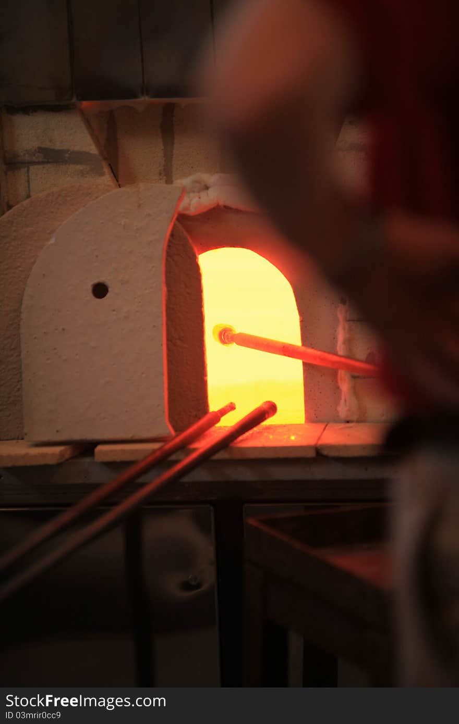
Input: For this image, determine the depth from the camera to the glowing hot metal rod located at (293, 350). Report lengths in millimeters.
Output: 2435 millimeters
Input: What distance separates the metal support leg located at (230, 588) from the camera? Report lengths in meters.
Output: 2.285 meters
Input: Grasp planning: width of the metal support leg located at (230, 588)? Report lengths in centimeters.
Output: 5.3 centimeters
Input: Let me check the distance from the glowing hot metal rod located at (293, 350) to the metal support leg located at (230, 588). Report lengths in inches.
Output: 21.7 inches
